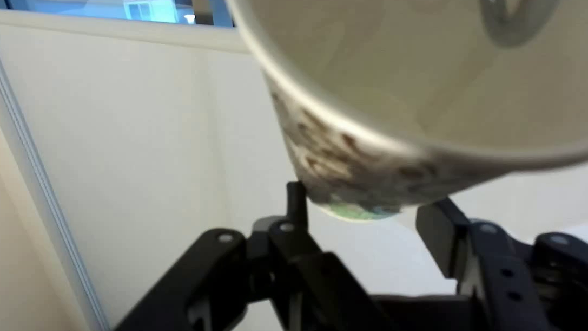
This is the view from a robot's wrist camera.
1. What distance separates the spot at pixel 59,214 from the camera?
1.365 metres
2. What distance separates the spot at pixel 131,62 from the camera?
0.833 metres
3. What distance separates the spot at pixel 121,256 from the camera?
1.247 metres
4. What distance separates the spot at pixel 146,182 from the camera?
0.989 metres
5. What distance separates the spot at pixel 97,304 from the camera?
1.537 metres
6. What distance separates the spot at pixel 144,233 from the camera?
1.104 metres
